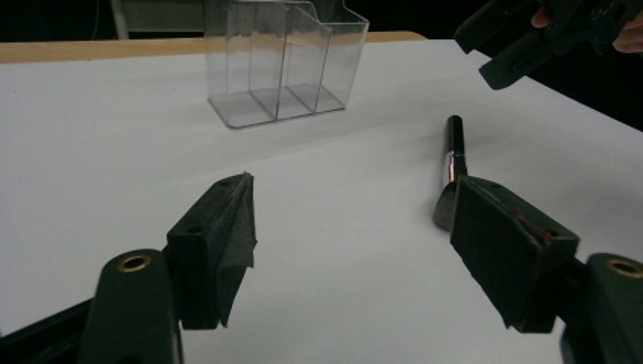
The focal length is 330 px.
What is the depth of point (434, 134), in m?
0.34
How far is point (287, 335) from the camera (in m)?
0.16
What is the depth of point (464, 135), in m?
0.35
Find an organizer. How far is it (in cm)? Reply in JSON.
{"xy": [282, 70], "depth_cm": 25.9}
